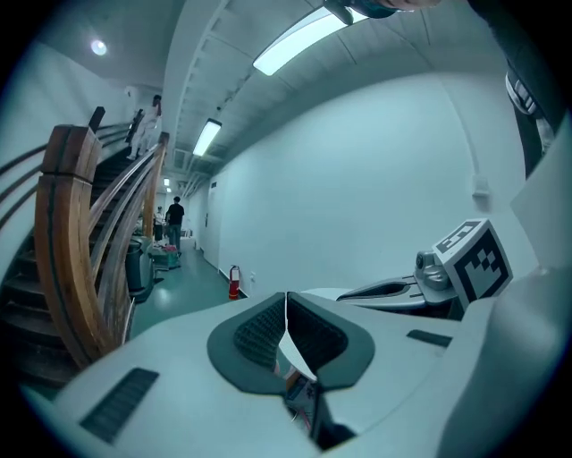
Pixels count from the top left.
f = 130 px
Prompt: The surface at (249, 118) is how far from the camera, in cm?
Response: 182.6 cm.

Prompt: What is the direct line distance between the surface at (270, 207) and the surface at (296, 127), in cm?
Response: 91.2 cm.

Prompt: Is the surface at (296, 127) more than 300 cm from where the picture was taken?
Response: No.

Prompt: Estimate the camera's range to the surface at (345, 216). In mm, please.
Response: 850 mm.

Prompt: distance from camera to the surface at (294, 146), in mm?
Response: 1236 mm.

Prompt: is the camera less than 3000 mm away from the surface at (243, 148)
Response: Yes.

